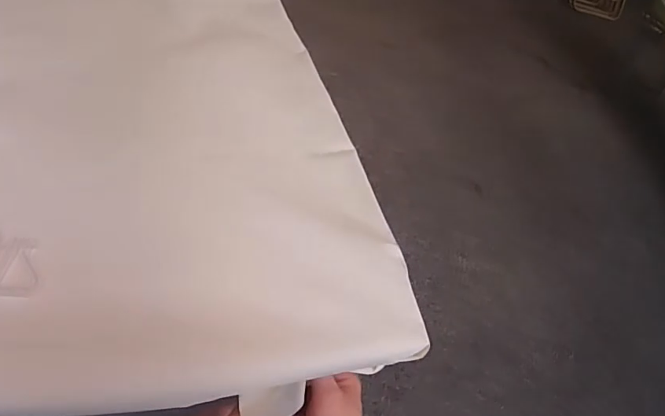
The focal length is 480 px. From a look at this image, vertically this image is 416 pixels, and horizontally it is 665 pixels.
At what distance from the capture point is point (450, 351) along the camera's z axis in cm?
99.6

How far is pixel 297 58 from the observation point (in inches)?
21.82

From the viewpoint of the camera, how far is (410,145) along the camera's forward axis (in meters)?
1.286

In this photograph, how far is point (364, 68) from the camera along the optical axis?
1.419m

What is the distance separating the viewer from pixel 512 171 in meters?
1.393

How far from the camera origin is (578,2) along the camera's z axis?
2.489 meters

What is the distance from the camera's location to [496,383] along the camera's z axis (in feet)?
3.216

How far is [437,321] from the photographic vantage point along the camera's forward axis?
1024mm

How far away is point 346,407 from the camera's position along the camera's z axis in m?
0.381
